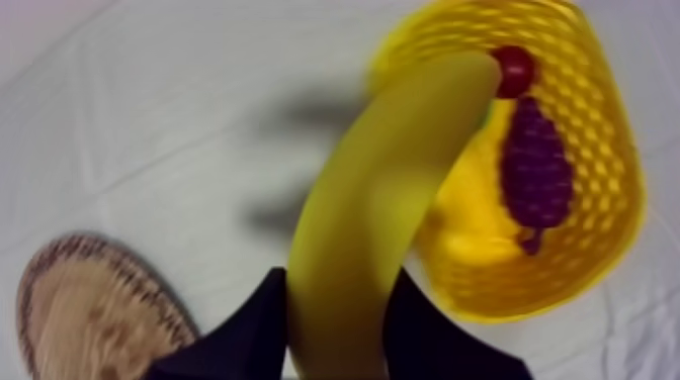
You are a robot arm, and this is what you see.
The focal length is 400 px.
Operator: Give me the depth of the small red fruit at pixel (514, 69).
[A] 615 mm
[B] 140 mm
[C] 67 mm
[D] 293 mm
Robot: D
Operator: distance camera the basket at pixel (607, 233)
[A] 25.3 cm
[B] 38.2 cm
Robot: A
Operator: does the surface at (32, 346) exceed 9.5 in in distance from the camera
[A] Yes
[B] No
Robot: A
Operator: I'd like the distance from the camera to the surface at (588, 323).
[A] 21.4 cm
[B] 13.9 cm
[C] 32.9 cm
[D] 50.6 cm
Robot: C
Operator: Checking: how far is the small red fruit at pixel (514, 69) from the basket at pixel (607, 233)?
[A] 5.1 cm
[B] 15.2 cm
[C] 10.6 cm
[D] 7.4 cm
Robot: B
